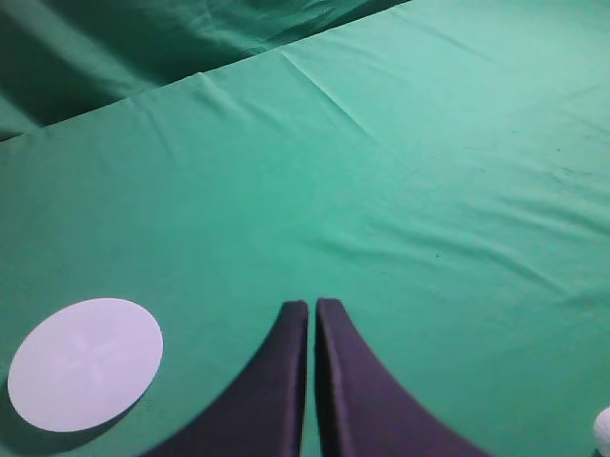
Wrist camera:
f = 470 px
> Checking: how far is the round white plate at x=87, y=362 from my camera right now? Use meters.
About 0.387 m.
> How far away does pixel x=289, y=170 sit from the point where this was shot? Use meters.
About 0.542 m.
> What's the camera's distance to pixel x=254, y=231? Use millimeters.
About 481 mm.
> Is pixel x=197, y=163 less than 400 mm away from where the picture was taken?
No.
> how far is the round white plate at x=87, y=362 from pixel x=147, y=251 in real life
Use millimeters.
About 124 mm.
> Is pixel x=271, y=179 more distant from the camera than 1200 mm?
No.
